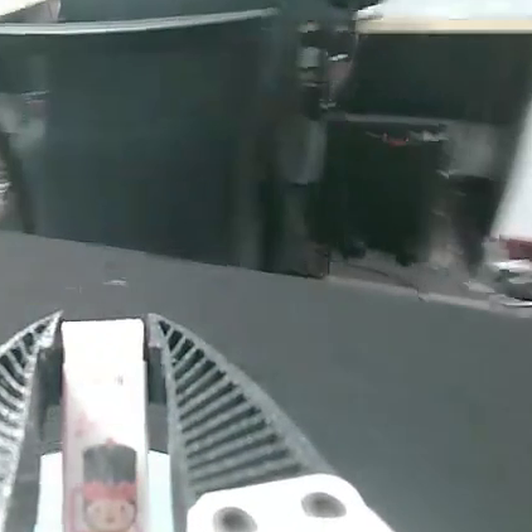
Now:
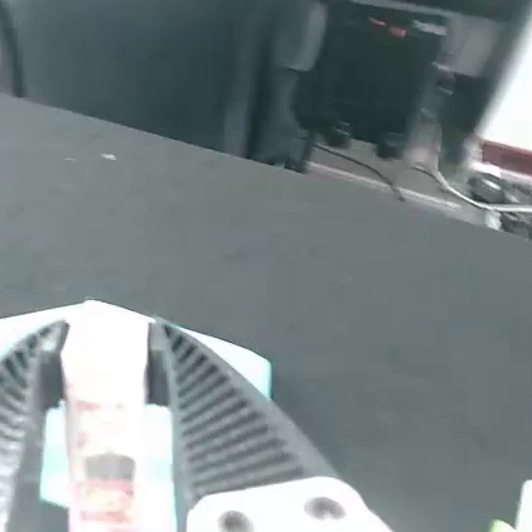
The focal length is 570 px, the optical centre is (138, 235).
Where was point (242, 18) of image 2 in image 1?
[238, 139]
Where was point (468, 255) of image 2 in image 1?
[514, 352]
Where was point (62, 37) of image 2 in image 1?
[68, 175]
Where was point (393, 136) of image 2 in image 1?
[410, 243]
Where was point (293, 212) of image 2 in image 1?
[313, 322]
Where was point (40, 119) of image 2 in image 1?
[45, 250]
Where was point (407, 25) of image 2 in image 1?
[406, 136]
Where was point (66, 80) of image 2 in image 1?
[74, 214]
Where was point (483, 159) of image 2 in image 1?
[506, 255]
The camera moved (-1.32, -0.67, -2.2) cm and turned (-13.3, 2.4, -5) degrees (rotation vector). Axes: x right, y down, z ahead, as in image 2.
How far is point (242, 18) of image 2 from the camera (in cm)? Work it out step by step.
In image 1: (238, 139)
Lens distortion: small
Without the rotation = (238, 139) rotated by (13.3, -2.4, 5) degrees = (234, 5)
Shift in y = 5 − 18 = -13 px
Pixels from centre = 5 − 235 = -230 px
Depth = (focal length × move down − pixels from centre × move ahead) ÷ shift = (570 × (-0.67) − (-230) × (-2.2)) ÷ (-13) = (-381.9 − 506) ÷ (-13) = -887.9 ÷ (-13) = 68.3 cm
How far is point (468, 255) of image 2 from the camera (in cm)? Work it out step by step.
In image 1: (514, 352)
Lens distortion: small
Without the rotation = (514, 352) rotated by (13.3, -2.4, 5) degrees = (466, 247)
Shift in y = 247 − 255 = -8 px, too small to triangulate
Depth by eye ≈ 42.2 cm
